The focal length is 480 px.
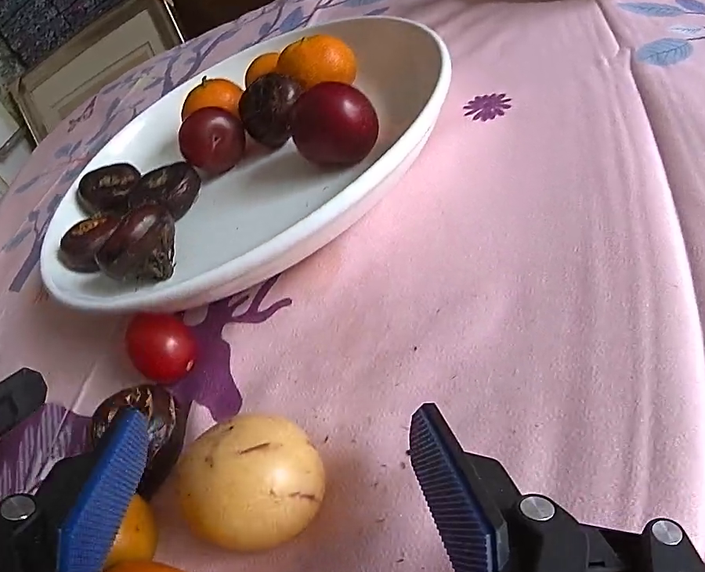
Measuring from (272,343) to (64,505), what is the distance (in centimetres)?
11.7

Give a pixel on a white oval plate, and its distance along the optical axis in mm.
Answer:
(403, 146), 170 mm

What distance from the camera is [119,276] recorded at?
214 millimetres

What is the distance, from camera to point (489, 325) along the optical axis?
153 millimetres

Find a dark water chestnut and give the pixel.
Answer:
[151,406]

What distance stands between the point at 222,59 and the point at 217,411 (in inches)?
16.06

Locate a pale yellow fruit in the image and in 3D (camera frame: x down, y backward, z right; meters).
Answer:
(250, 480), at (0.052, -0.119, -0.026)

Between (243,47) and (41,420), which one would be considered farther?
(243,47)

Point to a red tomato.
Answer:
(162,346)

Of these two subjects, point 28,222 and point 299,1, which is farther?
point 299,1

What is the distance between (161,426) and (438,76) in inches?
7.29

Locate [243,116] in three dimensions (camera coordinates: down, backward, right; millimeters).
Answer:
(-97, -257, -60)

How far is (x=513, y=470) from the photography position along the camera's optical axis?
0.120 m

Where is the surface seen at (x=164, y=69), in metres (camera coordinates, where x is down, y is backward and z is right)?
(-0.267, -0.514, -0.220)

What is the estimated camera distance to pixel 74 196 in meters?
0.286

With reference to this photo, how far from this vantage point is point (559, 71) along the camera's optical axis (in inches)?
8.87

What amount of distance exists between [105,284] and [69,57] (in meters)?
1.288

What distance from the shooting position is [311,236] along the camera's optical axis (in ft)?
0.543

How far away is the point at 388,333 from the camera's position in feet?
0.549

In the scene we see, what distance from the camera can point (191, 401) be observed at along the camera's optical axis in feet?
0.587

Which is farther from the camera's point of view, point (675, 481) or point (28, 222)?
point (28, 222)
